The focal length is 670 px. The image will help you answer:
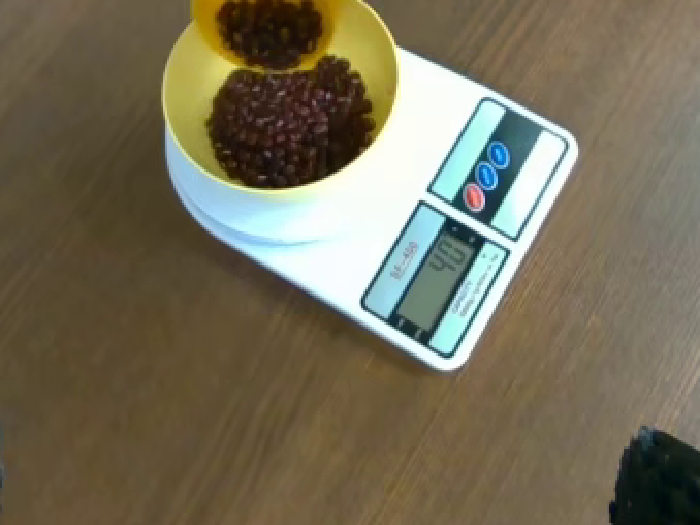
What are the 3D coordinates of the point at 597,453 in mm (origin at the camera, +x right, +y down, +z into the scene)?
(125, 96, 350)

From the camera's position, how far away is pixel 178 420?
37.0cm

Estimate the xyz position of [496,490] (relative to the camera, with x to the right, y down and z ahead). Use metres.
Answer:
(0.074, 0.115, 0.349)

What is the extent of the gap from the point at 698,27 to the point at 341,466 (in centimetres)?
33.5

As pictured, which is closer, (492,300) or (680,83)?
(492,300)

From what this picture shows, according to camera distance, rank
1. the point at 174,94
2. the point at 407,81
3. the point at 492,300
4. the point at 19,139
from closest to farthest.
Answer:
the point at 174,94
the point at 492,300
the point at 407,81
the point at 19,139

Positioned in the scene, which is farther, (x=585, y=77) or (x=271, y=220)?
(x=585, y=77)

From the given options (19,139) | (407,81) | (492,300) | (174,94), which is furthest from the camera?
(19,139)

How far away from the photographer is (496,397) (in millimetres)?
361

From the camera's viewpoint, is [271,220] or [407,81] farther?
[407,81]

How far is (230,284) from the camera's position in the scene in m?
0.388

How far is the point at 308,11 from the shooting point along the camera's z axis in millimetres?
284

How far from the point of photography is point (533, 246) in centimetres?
38.1

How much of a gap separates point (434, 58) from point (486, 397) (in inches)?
8.15

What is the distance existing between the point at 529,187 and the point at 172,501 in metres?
0.257

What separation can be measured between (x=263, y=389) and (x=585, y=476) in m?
0.172

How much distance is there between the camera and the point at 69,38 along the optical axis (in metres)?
0.444

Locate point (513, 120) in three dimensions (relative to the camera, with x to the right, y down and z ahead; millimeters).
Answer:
(92, -80, 380)

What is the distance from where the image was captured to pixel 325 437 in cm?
36.2

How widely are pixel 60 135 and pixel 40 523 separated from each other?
9.17 inches

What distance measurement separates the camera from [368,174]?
36.2cm

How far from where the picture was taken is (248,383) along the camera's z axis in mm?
372

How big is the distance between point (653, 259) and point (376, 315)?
0.512 ft
